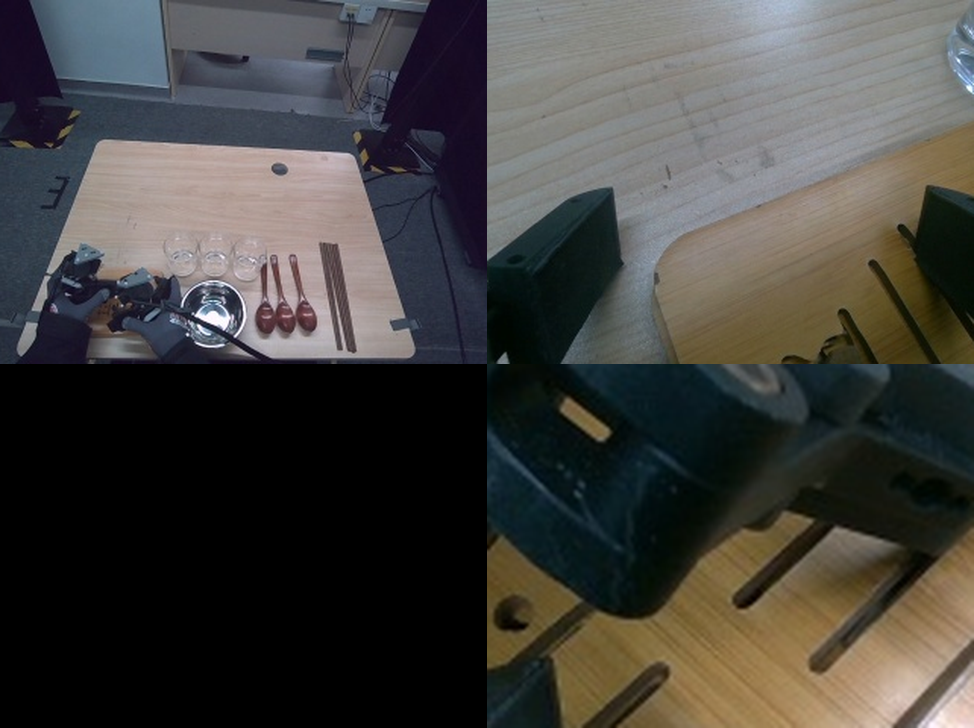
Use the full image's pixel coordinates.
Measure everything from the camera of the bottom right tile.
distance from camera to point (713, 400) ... 54 millimetres
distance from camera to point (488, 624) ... 116 millimetres
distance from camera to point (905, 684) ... 100 millimetres
